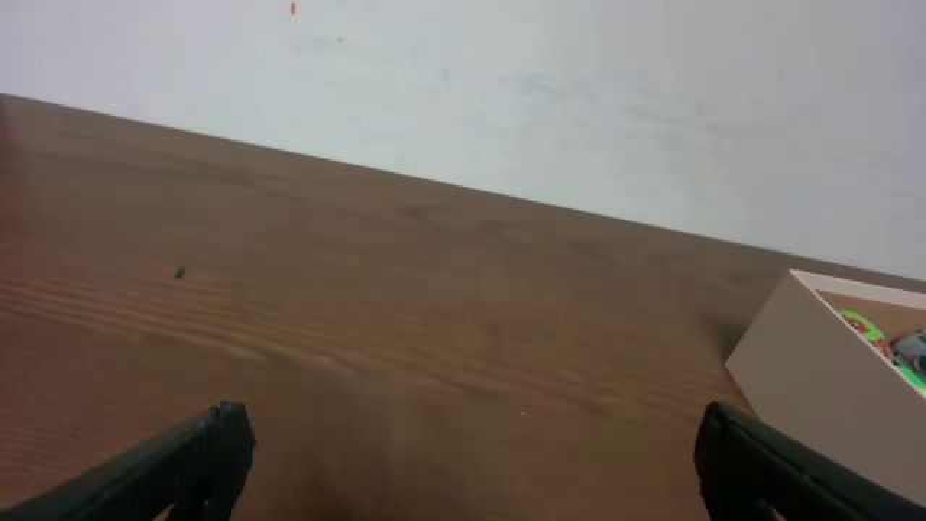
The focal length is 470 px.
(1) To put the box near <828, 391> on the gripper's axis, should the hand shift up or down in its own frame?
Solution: down
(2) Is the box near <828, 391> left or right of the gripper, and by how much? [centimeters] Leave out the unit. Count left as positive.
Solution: -24
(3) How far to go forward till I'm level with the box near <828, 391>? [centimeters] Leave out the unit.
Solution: 17
